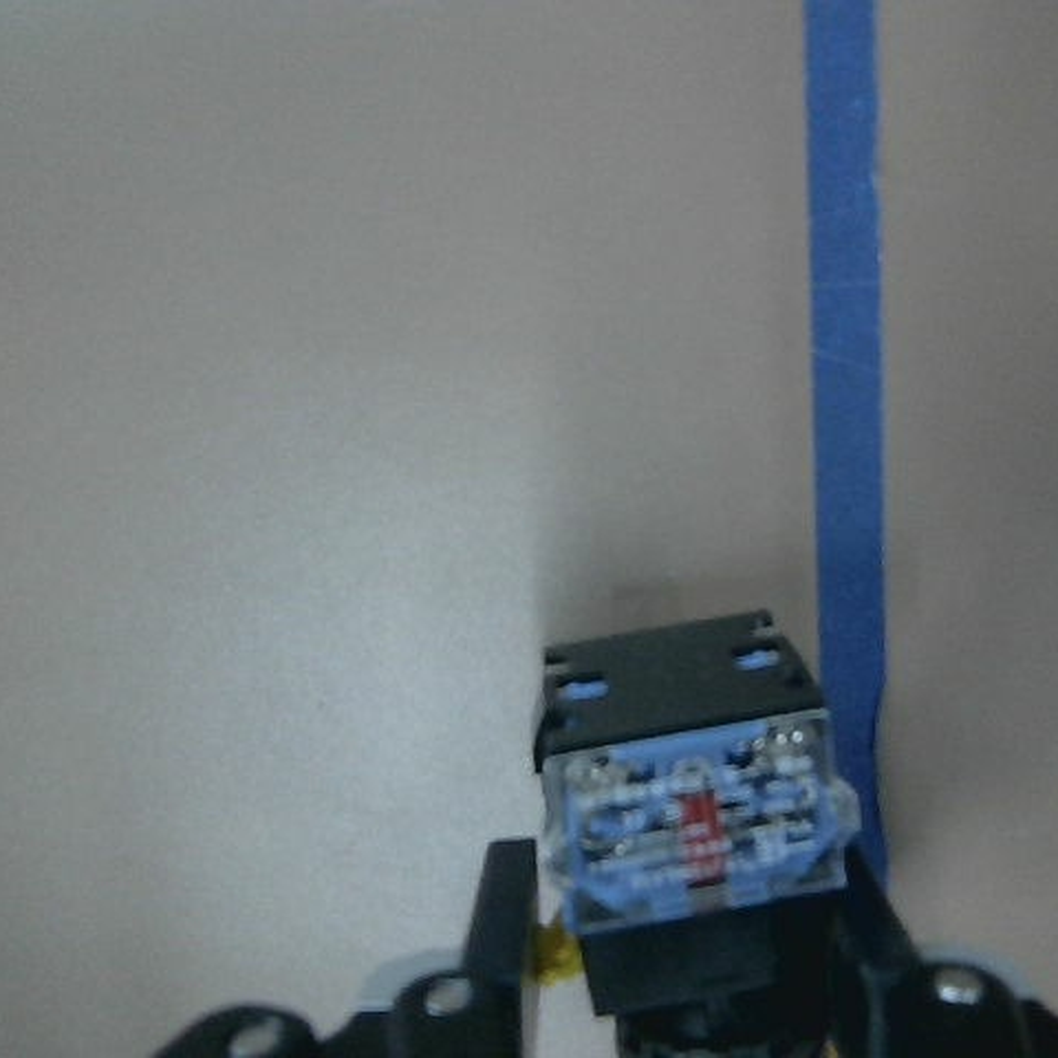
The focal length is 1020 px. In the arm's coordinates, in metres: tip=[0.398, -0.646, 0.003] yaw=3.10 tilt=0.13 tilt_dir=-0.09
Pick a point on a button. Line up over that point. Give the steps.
Button: pixel (697, 827)
Where the gripper would land: (671, 900)
Error right in the image ≈ 0.006 m
Error up in the image ≈ 0.026 m
Image right, in the arm's axes = (cos(yaw), sin(yaw)) = (cos(3.10), sin(3.10)) = (-0.999, 0.042)
Image up, in the arm's axes = (-sin(yaw), cos(yaw)) = (-0.042, -0.999)
Move = error right × image right + error up × image up = 0.006 × (-0.999, 0.042) + 0.026 × (-0.042, -0.999) = (-0.007, -0.026) m
Target = tip + move = (0.398, -0.646) + (-0.007, -0.026) = (0.391, -0.672) m
Distance to move = √((-0.007)² + (-0.026)²) = 0.027 m
Already lined up (within 0.02 m)? 0.027 ≥ 0.02, so no
